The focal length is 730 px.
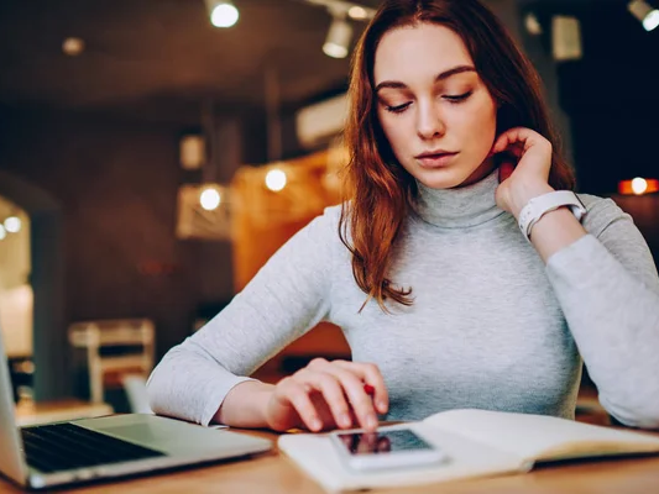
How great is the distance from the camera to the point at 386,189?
1.33 meters

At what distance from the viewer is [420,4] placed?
1.25 meters

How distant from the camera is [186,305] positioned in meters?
9.06

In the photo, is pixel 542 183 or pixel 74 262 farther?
pixel 74 262

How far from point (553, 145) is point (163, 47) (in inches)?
195

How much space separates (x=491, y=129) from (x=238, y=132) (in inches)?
296

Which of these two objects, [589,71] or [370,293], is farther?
[589,71]

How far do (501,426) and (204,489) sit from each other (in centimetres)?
34

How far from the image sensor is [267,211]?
256 inches

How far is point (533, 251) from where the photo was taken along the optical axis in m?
1.27

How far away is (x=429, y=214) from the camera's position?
134 centimetres

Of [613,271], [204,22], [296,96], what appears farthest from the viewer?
[296,96]

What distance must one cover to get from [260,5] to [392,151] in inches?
153

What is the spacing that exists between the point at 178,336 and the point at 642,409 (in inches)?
330

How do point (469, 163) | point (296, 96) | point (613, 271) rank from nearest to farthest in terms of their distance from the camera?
point (613, 271) < point (469, 163) < point (296, 96)

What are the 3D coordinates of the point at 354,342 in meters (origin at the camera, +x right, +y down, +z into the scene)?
(0.05, 0.18, 1.34)

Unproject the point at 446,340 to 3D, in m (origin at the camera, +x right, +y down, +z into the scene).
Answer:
(0.20, 0.16, 1.22)

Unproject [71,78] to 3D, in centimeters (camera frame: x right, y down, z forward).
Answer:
(-237, -155, 666)

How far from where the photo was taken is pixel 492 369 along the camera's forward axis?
3.91ft

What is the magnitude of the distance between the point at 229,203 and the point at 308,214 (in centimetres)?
249

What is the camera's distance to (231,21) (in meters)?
3.39

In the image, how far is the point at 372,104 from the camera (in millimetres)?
1320

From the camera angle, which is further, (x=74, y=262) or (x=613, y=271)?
(x=74, y=262)
